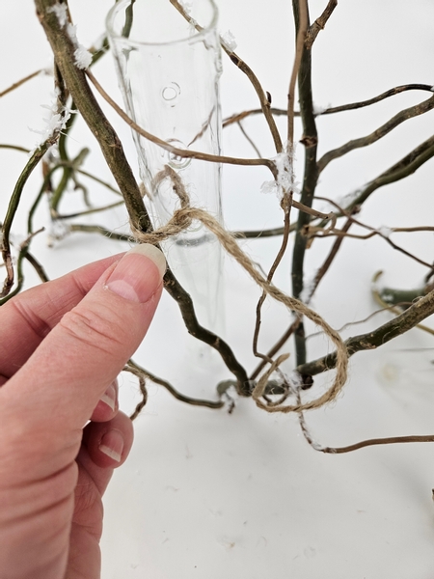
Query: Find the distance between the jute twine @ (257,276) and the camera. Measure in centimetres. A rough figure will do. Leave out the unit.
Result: 25
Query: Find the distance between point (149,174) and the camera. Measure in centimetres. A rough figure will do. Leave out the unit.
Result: 29
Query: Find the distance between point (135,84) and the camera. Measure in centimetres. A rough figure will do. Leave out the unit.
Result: 27
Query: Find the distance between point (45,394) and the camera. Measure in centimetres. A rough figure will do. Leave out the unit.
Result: 25
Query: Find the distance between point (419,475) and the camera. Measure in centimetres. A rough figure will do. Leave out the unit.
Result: 35
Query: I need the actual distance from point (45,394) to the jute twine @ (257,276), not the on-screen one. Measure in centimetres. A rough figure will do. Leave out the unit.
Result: 8
